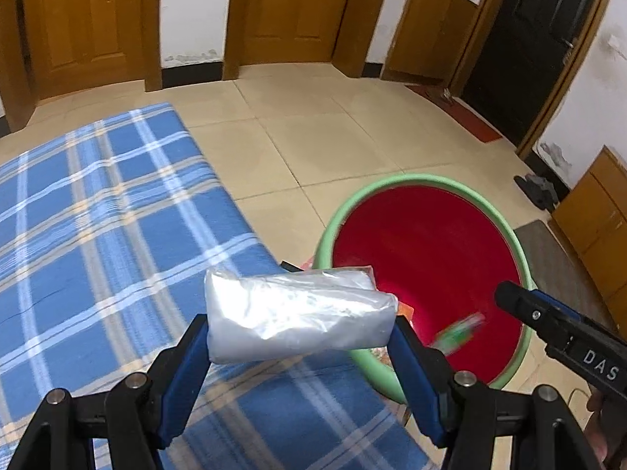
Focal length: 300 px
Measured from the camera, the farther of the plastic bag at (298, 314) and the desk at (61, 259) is the desk.
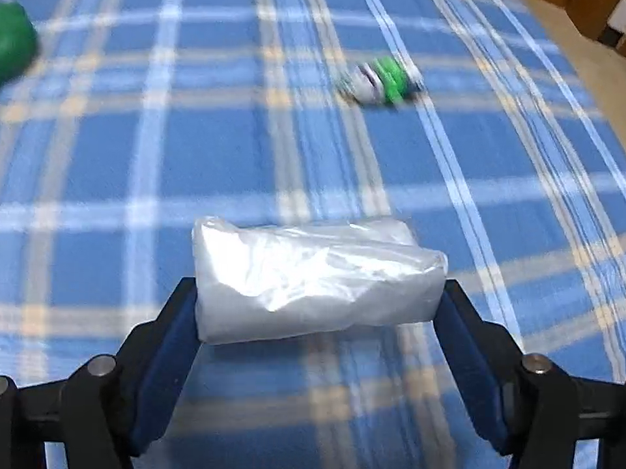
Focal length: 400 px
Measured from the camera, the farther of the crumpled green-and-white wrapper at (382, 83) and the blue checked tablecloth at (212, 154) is the crumpled green-and-white wrapper.
